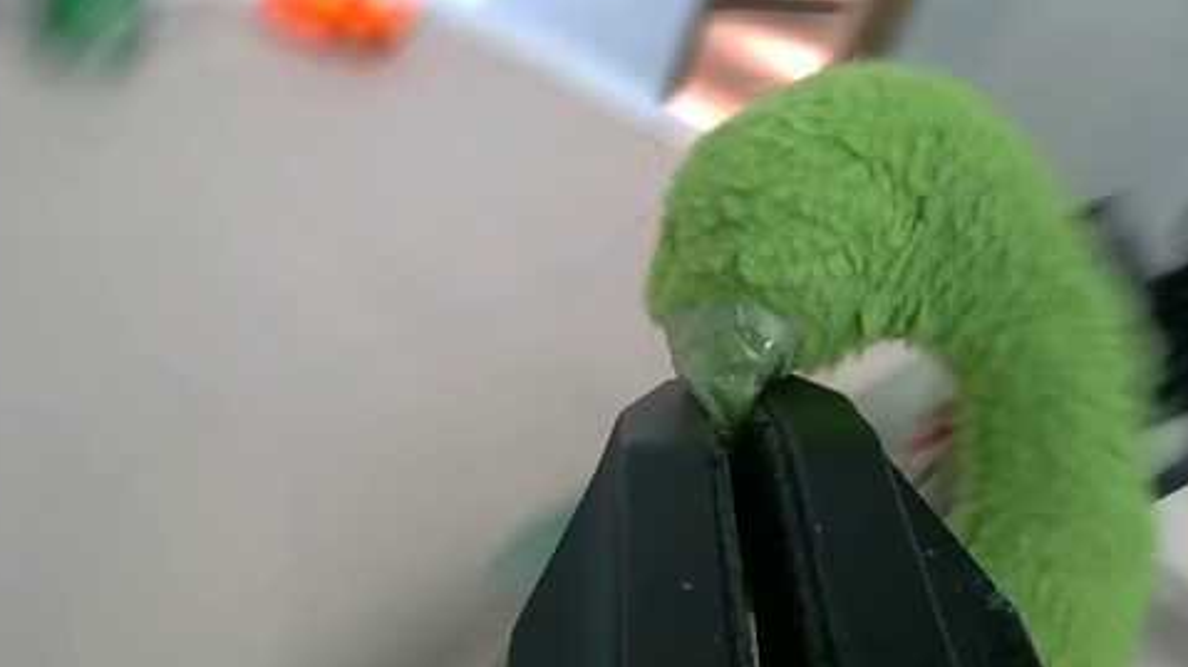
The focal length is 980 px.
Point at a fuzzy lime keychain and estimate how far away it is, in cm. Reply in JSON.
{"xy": [864, 207], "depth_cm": 9.2}
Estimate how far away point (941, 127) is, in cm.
9.6
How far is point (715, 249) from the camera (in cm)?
9.2
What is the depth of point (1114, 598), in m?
0.098
